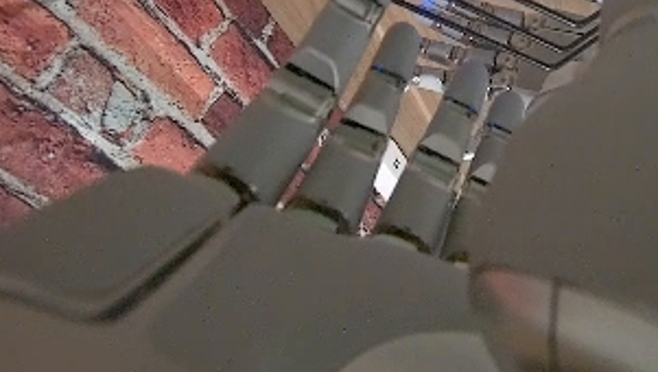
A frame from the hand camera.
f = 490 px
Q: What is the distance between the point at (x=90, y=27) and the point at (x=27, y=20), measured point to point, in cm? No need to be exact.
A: 5 cm
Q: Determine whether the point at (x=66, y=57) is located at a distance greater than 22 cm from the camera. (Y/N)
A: Y
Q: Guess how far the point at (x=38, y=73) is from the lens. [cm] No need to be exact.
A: 52 cm
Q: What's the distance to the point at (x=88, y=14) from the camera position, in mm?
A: 544 mm
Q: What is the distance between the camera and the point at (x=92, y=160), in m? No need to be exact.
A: 0.57 m
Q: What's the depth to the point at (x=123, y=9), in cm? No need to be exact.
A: 57 cm
